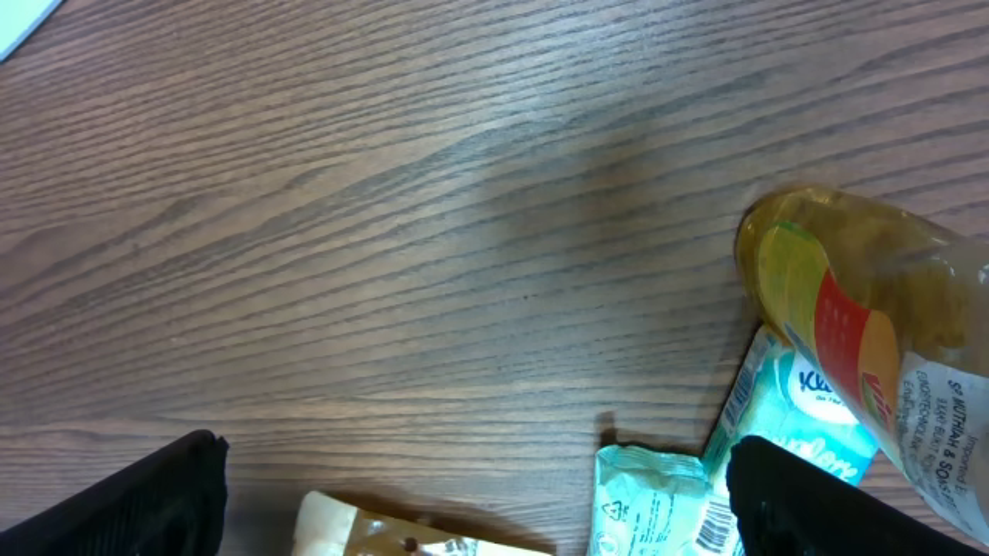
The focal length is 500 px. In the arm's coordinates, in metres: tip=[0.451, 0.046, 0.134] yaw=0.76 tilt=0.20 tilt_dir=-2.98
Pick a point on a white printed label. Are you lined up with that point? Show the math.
White printed label: pixel (943, 411)
Spot straight below the gripper: (544, 260)
Error right in the image: about 0.080 m
Error up in the image: about 0.012 m (measured parallel to the ground, though from here the point appears below the landing spot)
Image right, in the arm's axes = (cos(yaw), sin(yaw)) = (cos(0.76), sin(0.76)) = (0.725, 0.689)
Image up, in the arm's axes = (-sin(yaw), cos(yaw)) = (-0.689, 0.725)
Move = error right * image right + error up * image up = 0.080 * (0.725, 0.689) + 0.012 * (-0.689, 0.725) = (0.050, 0.064) m
Goal = tip + move = (0.451, 0.046) + (0.050, 0.064) = (0.501, 0.110) m
Distance to move = sqrt(0.050^2 + 0.064^2) = 0.081 m
Lined up (within 0.02 m)? 0.081 >= 0.02, so no
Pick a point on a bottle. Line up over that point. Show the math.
Bottle: pixel (867, 280)
Spot straight below the gripper: (544, 260)
Error right in the image: about 0.081 m
Error up in the image: about 0.027 m (measured parallel to the ground, though from here the point appears below the landing spot)
Image right, in the arm's axes = (cos(yaw), sin(yaw)) = (cos(0.76), sin(0.76)) = (0.725, 0.689)
Image up, in the arm's axes = (-sin(yaw), cos(yaw)) = (-0.689, 0.725)
Move = error right * image right + error up * image up = 0.081 * (0.725, 0.689) + 0.027 * (-0.689, 0.725) = (0.040, 0.075) m
Goal = tip + move = (0.451, 0.046) + (0.040, 0.075) = (0.491, 0.121) m
Distance to move = sqrt(0.040^2 + 0.075^2) = 0.085 m
Lined up before the move (within 0.02 m)? 0.085 >= 0.02, so no
